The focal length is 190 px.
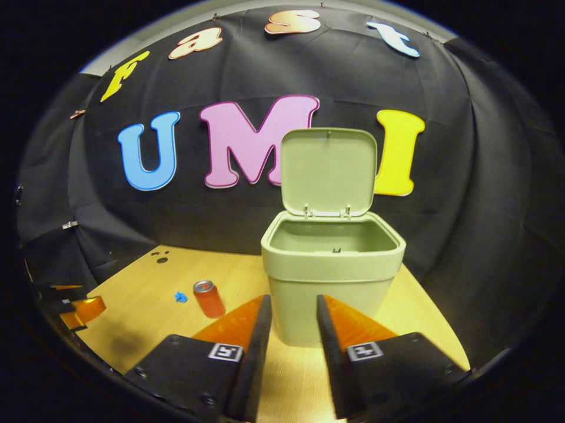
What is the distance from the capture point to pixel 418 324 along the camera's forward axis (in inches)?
10.77

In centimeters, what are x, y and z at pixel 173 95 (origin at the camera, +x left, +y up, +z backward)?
(36.6, 43.9, -42.9)

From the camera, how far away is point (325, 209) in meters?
0.374

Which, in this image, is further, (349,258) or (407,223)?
(407,223)

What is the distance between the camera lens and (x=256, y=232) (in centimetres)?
63.2

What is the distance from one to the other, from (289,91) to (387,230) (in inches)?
17.86

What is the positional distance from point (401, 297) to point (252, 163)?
58.8 centimetres

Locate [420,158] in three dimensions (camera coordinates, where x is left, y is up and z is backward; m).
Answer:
(-0.407, 0.183, -0.432)

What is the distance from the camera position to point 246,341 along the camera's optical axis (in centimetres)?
7.6

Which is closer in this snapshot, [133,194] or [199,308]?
[199,308]

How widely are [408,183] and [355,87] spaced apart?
357 millimetres

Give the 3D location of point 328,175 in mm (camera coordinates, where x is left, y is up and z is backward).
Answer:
(-88, 79, -356)

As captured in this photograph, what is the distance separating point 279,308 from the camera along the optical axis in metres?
0.244

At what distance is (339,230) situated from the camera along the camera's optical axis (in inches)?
14.93

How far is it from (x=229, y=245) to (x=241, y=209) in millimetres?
197

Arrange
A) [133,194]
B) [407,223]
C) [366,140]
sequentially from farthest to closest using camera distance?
[133,194]
[407,223]
[366,140]

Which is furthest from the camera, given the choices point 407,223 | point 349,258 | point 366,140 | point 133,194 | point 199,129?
point 133,194

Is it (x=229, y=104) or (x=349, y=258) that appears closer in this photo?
(x=349, y=258)

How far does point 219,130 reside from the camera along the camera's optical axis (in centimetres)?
47.5

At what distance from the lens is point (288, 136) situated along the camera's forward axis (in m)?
0.341

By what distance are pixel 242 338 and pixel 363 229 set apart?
1.110 feet

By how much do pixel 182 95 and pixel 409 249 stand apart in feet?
3.237

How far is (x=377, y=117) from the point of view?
1.330 feet
